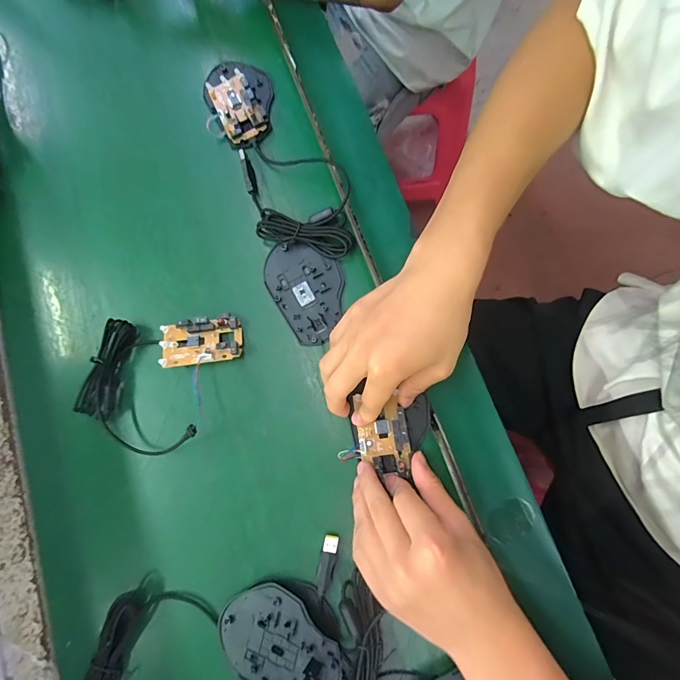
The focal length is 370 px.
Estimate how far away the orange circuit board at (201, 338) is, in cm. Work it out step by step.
Endpoints: (161, 346), (243, 334)
Physical size: about 8.4 cm
Size in pixels = sqrt((243 - 161)^2 + (346 - 334)^2) = 83 px
Distance from the camera = focal length * physical size / size in pixels = 370 * 8.4 / 83 = 37.4 cm
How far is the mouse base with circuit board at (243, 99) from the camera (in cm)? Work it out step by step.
Endpoints: (238, 62), (238, 147)
Physical size: about 9.3 cm
Size in pixels = 147 - 62 = 85 px
Distance from the camera = focal length * physical size / size in pixels = 370 * 9.3 / 85 = 40.5 cm
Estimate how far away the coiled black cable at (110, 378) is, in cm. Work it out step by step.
Endpoints: (91, 357), (196, 434)
Physical size: about 12.6 cm
Size in pixels = sqrt((196 - 91)^2 + (434 - 357)^2) = 130 px
Distance from the camera = focal length * physical size / size in pixels = 370 * 12.6 / 130 = 35.9 cm
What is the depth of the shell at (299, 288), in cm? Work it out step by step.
Endpoints: (304, 244), (304, 346)
Physical size: about 10.3 cm
Size in pixels = 346 - 244 = 102 px
Distance from the camera = focal length * physical size / size in pixels = 370 * 10.3 / 102 = 37.4 cm
